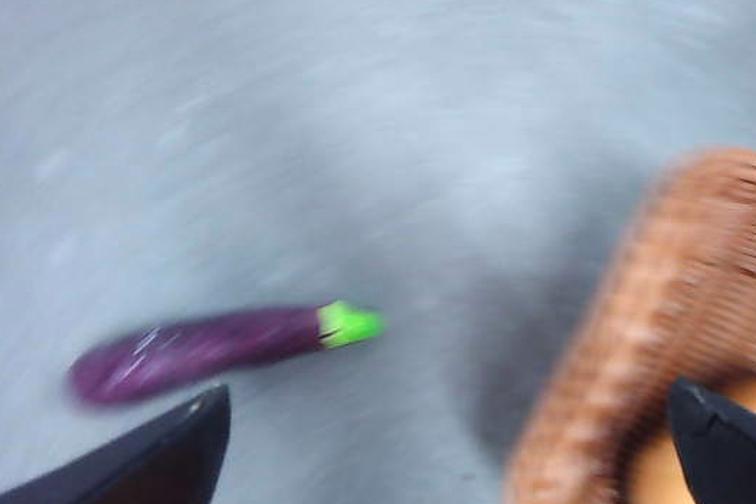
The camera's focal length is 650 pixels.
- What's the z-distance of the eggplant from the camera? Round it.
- about 36 cm
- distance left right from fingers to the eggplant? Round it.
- left by 13 cm
